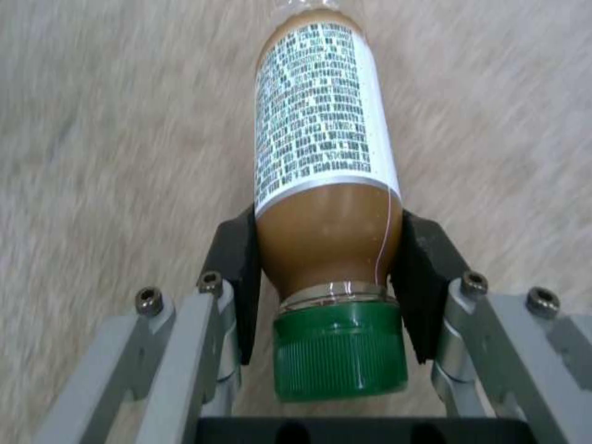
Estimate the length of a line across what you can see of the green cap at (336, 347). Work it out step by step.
True size ≈ 4.1 cm
Endpoints: (273, 352), (402, 342)
Size in pixels = √((402 − 273)² + (352 − 342)²) = 129 px
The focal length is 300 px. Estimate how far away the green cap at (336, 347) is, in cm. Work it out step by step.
Depth = focal length × true size / size in pixels = 300 × 4.1 / 129 = 9.5 cm
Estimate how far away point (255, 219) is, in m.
0.113
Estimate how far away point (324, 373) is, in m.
0.087
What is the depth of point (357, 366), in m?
0.086
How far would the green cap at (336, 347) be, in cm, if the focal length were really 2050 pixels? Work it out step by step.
Depth = focal length × true size / size in pixels = 2050 × 4.1 / 129 = 65.2 cm
